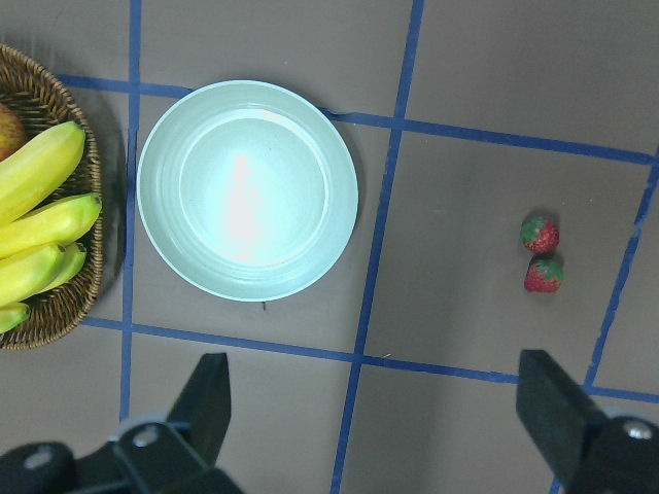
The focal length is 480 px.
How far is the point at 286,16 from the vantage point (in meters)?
0.41

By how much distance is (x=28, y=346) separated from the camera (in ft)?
1.49

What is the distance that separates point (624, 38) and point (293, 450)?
0.51 m

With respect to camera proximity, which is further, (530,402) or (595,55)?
(595,55)

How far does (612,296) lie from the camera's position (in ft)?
1.54

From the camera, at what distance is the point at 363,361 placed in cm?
49.3

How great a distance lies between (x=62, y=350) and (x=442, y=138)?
0.44m

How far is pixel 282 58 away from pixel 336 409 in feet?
1.15

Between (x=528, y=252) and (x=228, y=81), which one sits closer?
(x=228, y=81)

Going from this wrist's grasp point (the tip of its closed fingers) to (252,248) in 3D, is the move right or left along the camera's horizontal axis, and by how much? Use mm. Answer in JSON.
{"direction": "left", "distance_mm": 92}

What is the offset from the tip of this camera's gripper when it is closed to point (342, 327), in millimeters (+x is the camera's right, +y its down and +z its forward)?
(-7, 44, 325)

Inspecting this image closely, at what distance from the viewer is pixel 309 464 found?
0.53 m

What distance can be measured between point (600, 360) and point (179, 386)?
43.4 centimetres

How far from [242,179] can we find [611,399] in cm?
43.4

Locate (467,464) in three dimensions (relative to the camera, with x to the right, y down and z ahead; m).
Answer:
(0.142, 0.239, 0.524)

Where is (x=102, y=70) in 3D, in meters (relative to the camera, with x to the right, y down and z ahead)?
(-0.208, -0.155, 0.425)

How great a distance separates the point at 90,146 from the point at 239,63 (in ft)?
0.47

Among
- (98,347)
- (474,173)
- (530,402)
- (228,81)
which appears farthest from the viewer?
(98,347)

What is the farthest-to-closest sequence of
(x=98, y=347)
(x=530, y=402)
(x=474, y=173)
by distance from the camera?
1. (x=98, y=347)
2. (x=474, y=173)
3. (x=530, y=402)

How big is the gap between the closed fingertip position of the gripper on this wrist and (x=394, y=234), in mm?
304

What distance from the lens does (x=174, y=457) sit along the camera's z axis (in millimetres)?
92

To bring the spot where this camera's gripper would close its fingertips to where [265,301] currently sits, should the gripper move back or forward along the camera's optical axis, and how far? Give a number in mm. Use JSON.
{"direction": "forward", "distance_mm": 288}

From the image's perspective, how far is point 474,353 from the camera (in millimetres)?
488

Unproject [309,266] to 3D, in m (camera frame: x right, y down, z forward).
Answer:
(-0.026, 0.019, 0.448)

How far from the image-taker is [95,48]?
0.42 m

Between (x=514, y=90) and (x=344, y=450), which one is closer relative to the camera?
(x=514, y=90)

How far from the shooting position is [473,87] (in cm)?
42.0
